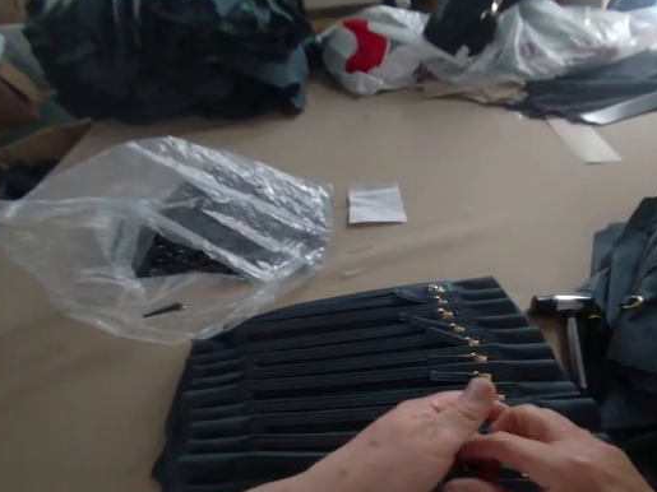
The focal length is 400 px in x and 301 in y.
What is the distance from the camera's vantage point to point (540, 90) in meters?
0.819

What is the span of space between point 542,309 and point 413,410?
25.5 cm

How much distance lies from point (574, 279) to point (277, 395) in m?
0.365

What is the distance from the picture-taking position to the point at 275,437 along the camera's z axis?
26.5 centimetres

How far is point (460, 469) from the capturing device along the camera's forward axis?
0.183 m

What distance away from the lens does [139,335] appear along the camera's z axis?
418 millimetres

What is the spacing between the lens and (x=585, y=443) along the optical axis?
15.6 centimetres

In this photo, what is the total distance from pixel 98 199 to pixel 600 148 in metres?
0.691

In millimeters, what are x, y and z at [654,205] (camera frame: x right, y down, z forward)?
(382, -67, 451)

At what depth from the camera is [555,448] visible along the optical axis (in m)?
0.153

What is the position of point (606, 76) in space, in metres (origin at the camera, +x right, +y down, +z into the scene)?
(0.533, -0.417, 0.835)

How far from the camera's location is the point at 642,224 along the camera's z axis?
0.440 metres

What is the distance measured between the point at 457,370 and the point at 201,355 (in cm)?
22.5

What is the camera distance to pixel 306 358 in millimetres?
331

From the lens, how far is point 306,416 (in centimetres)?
27.7

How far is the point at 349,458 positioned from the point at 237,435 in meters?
0.144

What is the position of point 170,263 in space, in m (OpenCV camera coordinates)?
(-0.185, 0.035, 0.533)

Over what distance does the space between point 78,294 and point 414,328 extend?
13.08 inches
